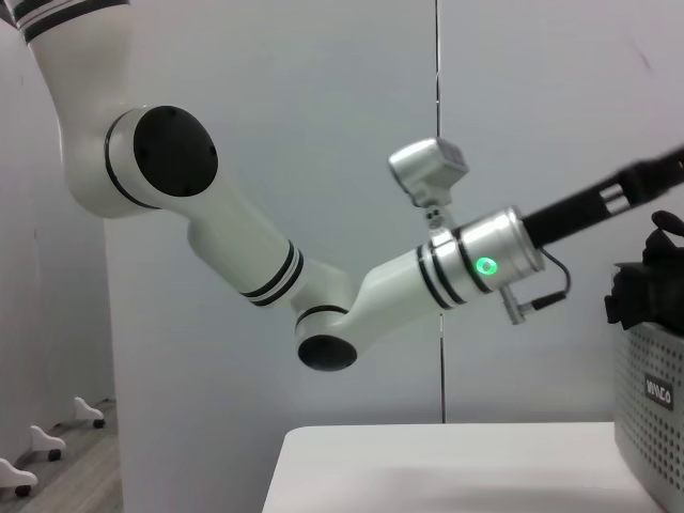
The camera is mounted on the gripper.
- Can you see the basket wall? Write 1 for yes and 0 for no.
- 1
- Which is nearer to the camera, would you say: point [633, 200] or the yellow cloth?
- I can't answer that: there isn't a yellow cloth in the photo.
